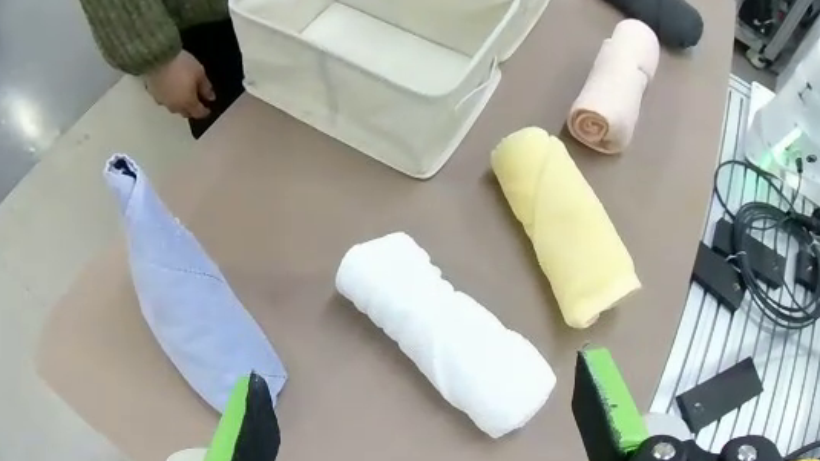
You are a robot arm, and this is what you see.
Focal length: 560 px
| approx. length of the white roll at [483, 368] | 21.9 cm. |
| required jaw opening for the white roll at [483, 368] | 7.7 cm. |
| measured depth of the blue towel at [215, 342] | 45.6 cm. |
